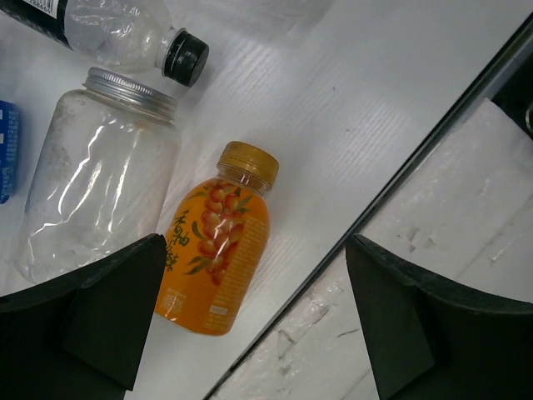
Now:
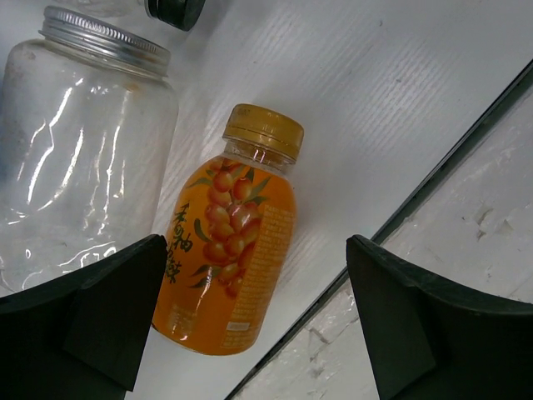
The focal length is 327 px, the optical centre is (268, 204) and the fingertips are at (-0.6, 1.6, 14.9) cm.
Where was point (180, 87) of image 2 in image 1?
[181, 128]
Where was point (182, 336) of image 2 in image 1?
[174, 315]
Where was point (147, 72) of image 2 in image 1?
[161, 116]
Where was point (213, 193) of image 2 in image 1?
[209, 203]
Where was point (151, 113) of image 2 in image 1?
[160, 147]
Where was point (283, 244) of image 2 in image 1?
[259, 248]
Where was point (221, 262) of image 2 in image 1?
[210, 255]
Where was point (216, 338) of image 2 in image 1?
[200, 318]
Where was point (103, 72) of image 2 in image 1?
[127, 115]
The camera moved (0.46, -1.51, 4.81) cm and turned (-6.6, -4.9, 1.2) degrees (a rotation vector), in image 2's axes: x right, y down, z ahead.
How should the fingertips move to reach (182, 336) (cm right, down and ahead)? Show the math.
Same point in image 1: (174, 315)
Lens distortion: small
Corrected for the turn = (174, 315) rotated by (6.6, 4.9, -1.2) degrees = (208, 274)
Shift in y = 274 - 336 = -62 px
Pixels from centre = 274 - 204 = 70 px
Depth = (focal length * move down - pixels from centre * move ahead) / shift = (327 * (-1.51) - 70 * 4.81) / (-62) = (-493.77 - 336.7) / (-62) = -830.47 / (-62) = 13.4 cm
Right of the camera = (x - centre x) * depth / focal length = (182 - 268) * 13.4 / 327 = -3.5 cm
Down from the camera = (y - centre y) * depth / focal length = (336 - 204) * 13.4 / 327 = 5.4 cm
From the fingertips = (right, down, depth) - fingertips = (-3.5, 5.4, 13.4) - (-0.6, 1.6, 14.9) = (-2.9, 3.8, -1.5) cm
Between the fingers? maybe
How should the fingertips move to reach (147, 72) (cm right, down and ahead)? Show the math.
Same point in image 1: (161, 116)
Lens distortion: small
Corrected for the turn = (161, 116) rotated by (6.6, 4.9, -1.2) degrees = (186, 79)
Shift in x = 186 - 147 = 39 px
Pixels from centre = 186 - 268 = -82 px
Depth = (focal length * move right - pixels from centre * move ahead) / shift = (327 * 0.46 - (-82) * 4.81) / 39 = (150.42 - (-394.42)) / 39 = 544.84 / 39 = 14.0 cm
Right of the camera = (x - centre x) * depth / focal length = (147 - 268) * 14.0 / 327 = -5.2 cm
Down from the camera = (y - centre y) * depth / focal length = (72 - 204) * 14.0 / 327 = -5.7 cm
From the fingertips = (right, down, depth) - fingertips = (-5.2, -5.7, 14.0) - (-0.6, 1.6, 14.9) = (-4.6, -7.3, -0.9) cm
Between the fingers? no
